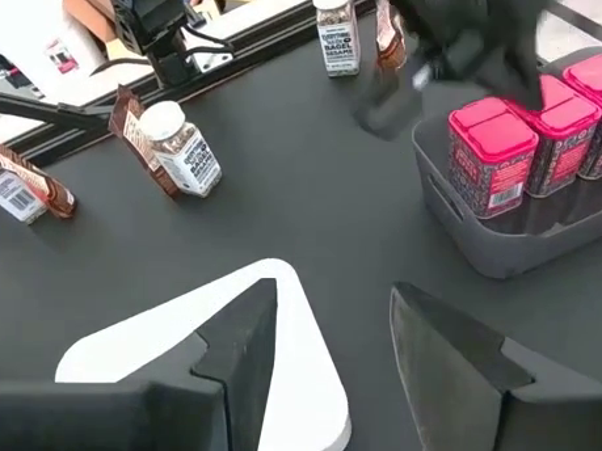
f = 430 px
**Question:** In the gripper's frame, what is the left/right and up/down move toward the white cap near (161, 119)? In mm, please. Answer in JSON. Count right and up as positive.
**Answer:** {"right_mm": -147, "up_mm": 3}

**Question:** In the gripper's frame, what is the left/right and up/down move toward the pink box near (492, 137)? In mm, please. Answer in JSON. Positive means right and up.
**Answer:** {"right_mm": 144, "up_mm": 1}

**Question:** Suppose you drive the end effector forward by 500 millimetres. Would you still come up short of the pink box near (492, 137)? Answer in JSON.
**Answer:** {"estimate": false}

